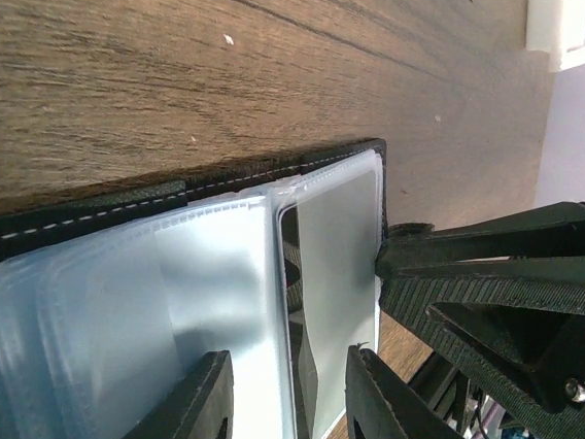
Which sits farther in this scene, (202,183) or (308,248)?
(308,248)

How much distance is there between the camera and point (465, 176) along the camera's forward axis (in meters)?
0.277

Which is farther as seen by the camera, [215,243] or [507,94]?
[507,94]

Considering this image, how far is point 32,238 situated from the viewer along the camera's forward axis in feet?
0.211

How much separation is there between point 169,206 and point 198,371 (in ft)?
0.112

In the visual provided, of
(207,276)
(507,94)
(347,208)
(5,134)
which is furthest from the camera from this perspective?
(507,94)

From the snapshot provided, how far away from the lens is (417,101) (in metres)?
0.189

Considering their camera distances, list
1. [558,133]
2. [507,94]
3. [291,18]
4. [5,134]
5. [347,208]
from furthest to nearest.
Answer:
[558,133] → [507,94] → [347,208] → [291,18] → [5,134]

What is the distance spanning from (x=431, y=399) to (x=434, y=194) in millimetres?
167

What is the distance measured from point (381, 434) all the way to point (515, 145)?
419 mm

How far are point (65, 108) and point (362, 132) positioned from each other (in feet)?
0.347

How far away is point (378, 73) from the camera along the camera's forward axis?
15.4 centimetres

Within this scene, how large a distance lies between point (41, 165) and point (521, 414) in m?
0.148

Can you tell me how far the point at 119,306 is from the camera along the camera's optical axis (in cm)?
7.1

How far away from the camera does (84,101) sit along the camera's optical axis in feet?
0.228

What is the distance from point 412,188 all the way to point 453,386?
0.232m

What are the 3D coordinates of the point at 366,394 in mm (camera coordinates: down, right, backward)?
(32, 14, -74)

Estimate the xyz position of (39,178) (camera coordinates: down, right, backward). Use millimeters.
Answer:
(-7, -42, -66)

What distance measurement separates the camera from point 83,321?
0.066 meters

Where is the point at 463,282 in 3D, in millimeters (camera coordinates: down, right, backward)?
(19, 52, -122)

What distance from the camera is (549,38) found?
1.124 ft

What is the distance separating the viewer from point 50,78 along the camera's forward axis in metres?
0.065

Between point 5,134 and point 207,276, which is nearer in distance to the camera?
point 5,134
